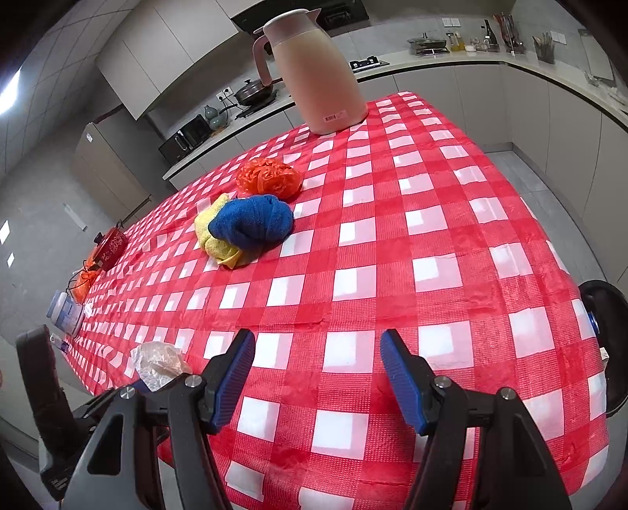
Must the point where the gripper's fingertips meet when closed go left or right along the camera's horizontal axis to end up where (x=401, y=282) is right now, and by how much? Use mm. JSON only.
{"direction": "right", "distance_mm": 61}

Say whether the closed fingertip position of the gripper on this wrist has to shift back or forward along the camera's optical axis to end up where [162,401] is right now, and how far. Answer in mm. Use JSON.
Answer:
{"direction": "back", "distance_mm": 69}

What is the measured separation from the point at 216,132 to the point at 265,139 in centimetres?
58.1

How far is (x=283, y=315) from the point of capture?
19.7 cm

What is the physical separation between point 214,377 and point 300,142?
0.468m

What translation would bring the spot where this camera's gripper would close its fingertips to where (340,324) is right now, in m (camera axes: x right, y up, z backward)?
(0.016, -0.002, -0.041)

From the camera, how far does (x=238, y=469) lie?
0.124 meters

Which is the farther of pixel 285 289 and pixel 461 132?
pixel 461 132

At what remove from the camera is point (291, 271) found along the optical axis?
0.224m

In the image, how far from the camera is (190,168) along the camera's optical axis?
5.848 feet

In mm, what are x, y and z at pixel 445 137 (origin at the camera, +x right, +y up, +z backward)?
(174, 179, -256)

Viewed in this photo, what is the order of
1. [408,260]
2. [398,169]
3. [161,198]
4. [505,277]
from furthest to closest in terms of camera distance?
1. [161,198]
2. [398,169]
3. [408,260]
4. [505,277]

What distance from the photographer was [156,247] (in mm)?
468

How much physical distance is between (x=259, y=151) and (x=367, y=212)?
42.7 centimetres

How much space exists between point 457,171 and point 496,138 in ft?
6.118

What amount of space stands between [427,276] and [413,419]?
0.387 ft

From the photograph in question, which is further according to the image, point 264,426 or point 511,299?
point 264,426

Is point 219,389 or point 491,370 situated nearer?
point 219,389

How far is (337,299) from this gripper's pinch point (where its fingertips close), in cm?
5.9

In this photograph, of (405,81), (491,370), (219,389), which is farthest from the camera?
(405,81)

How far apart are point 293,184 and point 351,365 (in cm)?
22.8

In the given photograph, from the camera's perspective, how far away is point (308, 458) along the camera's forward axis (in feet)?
0.385

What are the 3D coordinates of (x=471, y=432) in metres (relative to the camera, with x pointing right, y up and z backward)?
(0.085, -0.089, -0.089)

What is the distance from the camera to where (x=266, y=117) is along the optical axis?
144.9cm

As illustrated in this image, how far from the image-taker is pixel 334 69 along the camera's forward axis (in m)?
0.304

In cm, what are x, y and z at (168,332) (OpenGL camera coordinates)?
(-18.8, -7.9, -25.8)

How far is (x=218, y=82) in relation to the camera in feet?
5.159
